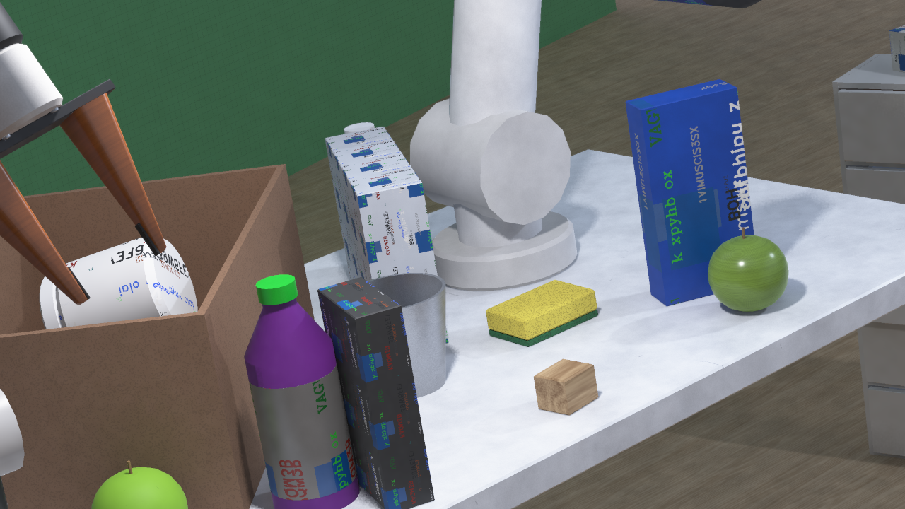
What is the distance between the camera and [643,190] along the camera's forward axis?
196.6 cm

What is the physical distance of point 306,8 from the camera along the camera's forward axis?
19.093 feet

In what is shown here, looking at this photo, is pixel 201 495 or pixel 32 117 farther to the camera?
pixel 201 495

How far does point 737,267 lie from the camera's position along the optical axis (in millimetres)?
1904

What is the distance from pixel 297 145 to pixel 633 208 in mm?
3628

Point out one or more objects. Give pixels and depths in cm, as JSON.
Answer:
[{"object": "block", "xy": [565, 387], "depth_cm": 177.3}, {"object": "box", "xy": [380, 206], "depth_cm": 192.8}]

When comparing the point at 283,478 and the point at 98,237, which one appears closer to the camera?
the point at 283,478

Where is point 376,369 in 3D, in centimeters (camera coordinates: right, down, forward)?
(-5.6, 8.5, 162.2)

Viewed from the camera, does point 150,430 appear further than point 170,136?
No

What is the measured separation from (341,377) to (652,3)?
549.1 cm

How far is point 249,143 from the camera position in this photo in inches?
223.46

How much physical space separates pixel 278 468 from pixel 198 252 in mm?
404

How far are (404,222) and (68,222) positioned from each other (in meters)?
0.325

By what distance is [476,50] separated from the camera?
6.767 ft

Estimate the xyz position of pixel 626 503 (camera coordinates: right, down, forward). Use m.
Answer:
(0.291, 0.416, 3.645)

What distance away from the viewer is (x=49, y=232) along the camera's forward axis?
79.96 inches

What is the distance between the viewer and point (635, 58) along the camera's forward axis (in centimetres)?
642.4

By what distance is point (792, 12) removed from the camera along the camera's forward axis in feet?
21.847
